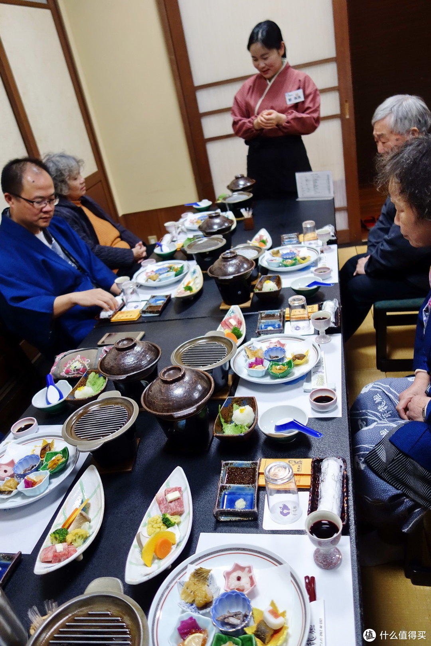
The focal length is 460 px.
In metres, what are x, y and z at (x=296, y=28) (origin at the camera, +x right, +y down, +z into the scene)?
(0.74, -2.71, 4.23)

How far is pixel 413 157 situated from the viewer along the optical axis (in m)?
1.41

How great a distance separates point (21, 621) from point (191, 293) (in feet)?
5.04

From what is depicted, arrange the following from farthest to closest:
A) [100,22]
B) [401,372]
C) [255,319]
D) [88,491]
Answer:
[100,22] > [401,372] > [255,319] > [88,491]

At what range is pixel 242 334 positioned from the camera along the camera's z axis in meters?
1.84

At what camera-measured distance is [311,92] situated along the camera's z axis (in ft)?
11.3

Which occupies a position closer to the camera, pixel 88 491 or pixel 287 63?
pixel 88 491

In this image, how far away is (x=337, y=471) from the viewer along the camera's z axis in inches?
45.6

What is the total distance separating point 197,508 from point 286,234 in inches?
77.3

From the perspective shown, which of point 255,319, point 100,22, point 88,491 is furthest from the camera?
point 100,22

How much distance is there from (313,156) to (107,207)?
2.28 meters

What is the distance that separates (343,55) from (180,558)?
14.8ft

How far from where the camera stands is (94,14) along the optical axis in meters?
4.48

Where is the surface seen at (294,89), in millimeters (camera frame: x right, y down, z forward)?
(596, -1766, 3480)

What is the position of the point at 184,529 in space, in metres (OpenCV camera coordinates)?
(-0.07, 0.49, 1.09)

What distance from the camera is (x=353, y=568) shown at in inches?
37.9

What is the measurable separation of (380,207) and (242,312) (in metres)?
3.99

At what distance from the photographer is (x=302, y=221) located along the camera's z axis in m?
2.96

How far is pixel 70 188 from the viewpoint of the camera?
3127 mm

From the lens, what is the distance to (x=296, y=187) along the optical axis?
3.55 m

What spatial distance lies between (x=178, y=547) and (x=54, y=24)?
4.95 m

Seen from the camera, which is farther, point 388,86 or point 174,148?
point 388,86

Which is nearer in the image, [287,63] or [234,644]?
[234,644]
